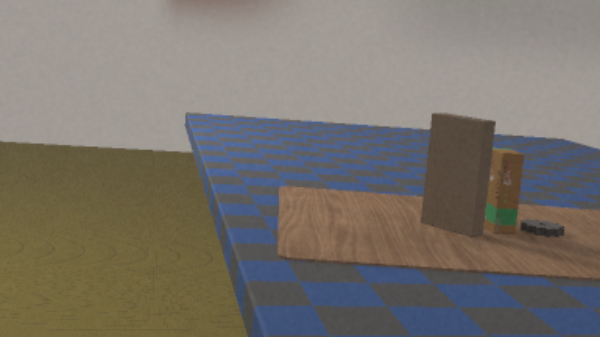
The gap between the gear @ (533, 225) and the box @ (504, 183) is 13 millimetres.
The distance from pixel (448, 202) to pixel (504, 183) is 54 millimetres.
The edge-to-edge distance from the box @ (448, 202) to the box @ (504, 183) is 17 millimetres.
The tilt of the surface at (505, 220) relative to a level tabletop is 90 degrees.
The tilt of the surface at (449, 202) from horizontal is 90 degrees.
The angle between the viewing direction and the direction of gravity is 81 degrees.
